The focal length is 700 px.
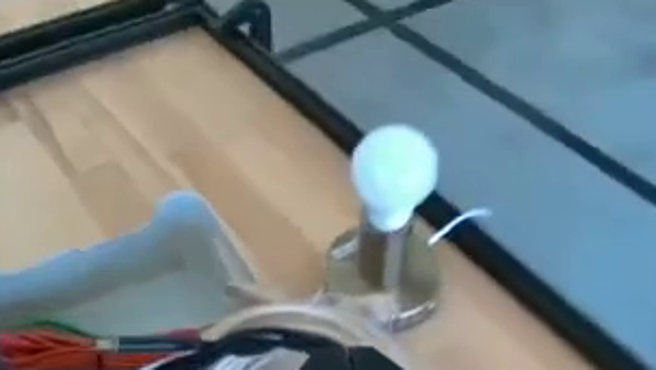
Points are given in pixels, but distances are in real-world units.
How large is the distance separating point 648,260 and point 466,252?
4.502 ft

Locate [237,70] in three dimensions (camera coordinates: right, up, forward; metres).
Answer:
(-0.102, 0.125, 0.791)

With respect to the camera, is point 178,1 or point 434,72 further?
point 434,72

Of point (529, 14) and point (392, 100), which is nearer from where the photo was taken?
point (392, 100)

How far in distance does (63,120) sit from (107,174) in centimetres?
10.1

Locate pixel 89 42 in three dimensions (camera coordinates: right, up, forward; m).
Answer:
(-0.269, 0.160, 0.795)

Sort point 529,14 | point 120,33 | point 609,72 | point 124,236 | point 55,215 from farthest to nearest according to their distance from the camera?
point 529,14 > point 609,72 > point 120,33 > point 55,215 > point 124,236

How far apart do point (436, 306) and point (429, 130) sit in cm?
159.3

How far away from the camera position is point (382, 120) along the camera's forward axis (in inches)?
84.63

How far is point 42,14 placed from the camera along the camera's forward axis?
2.779ft

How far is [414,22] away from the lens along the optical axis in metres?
2.585

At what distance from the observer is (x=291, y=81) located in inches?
29.99

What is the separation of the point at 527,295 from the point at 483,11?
225.3cm

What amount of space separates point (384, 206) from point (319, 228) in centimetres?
14.4

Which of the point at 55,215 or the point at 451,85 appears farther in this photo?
the point at 451,85

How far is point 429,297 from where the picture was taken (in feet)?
1.800

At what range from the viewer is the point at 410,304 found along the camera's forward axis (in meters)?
0.543

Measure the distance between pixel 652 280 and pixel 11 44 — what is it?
1.545m

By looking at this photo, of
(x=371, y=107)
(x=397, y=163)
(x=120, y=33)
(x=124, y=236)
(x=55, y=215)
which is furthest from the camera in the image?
(x=371, y=107)

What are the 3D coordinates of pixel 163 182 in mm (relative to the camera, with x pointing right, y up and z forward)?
(-154, 2, 652)

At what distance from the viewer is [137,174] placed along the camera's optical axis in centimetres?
66.0

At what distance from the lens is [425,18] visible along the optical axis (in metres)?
2.605

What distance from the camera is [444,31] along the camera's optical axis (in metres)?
2.549
